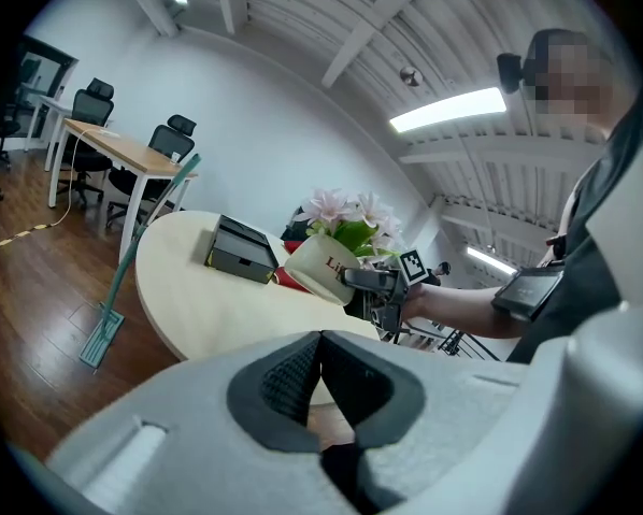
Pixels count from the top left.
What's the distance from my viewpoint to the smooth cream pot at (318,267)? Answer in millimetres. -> 232 millimetres
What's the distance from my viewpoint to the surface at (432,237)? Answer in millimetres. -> 3034 millimetres
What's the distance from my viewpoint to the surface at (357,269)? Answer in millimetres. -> 241 millimetres
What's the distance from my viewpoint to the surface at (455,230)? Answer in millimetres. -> 3310 millimetres
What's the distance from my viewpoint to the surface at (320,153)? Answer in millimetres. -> 2139 millimetres
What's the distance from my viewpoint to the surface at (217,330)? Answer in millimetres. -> 258 millimetres
